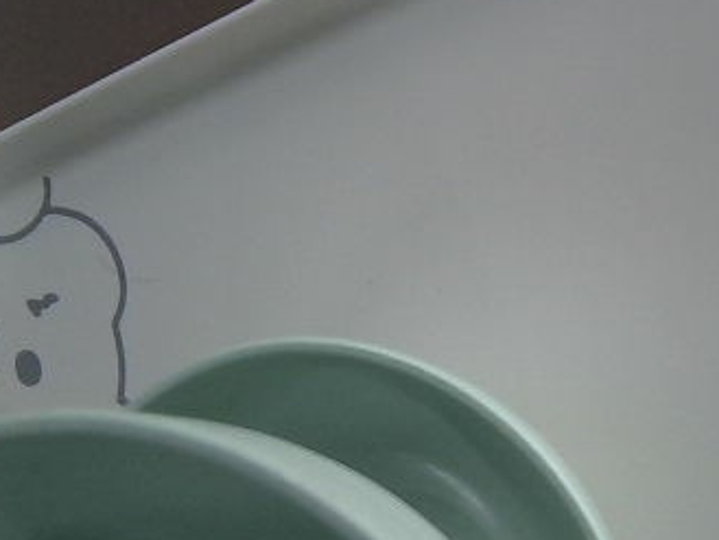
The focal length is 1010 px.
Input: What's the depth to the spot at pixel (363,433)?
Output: 251 millimeters
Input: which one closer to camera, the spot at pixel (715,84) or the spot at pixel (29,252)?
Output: the spot at pixel (715,84)
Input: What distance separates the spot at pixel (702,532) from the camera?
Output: 225 millimeters
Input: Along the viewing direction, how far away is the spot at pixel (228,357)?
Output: 276 millimeters
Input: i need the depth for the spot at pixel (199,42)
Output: 277 millimeters
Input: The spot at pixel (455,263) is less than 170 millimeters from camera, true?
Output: no
